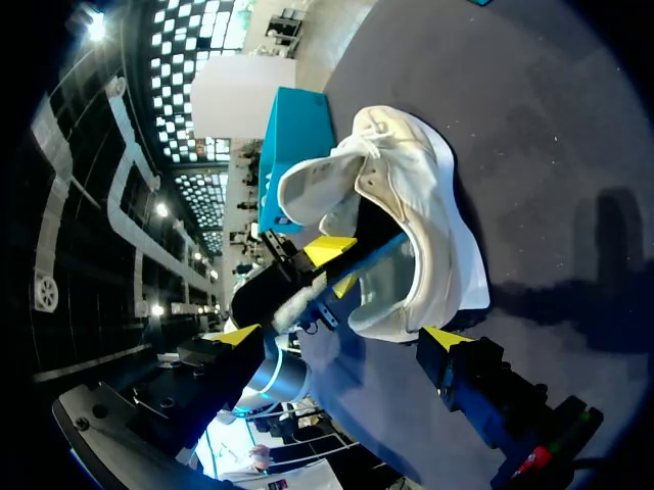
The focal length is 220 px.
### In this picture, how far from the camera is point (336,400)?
0.501 m.

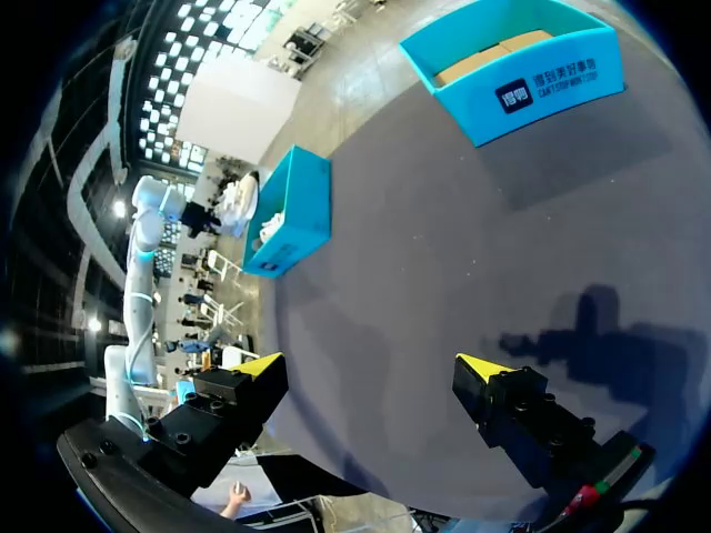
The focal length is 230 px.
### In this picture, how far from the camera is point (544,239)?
0.247 m.

